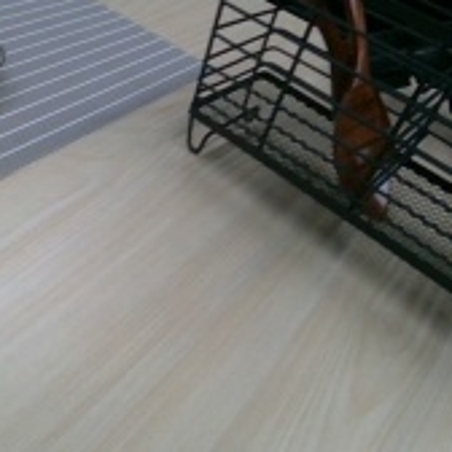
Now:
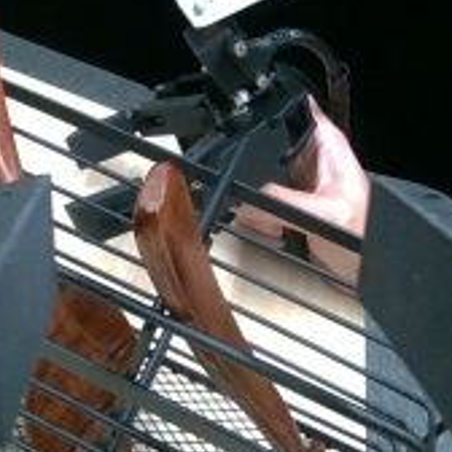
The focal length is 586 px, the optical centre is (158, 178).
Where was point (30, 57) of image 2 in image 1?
hidden
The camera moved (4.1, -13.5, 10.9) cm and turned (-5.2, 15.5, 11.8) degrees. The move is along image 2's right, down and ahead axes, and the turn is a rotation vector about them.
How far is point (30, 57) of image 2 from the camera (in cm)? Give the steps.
Match in image 1: hidden, so can't triangulate
Estimated depth ≈ 145.9 cm
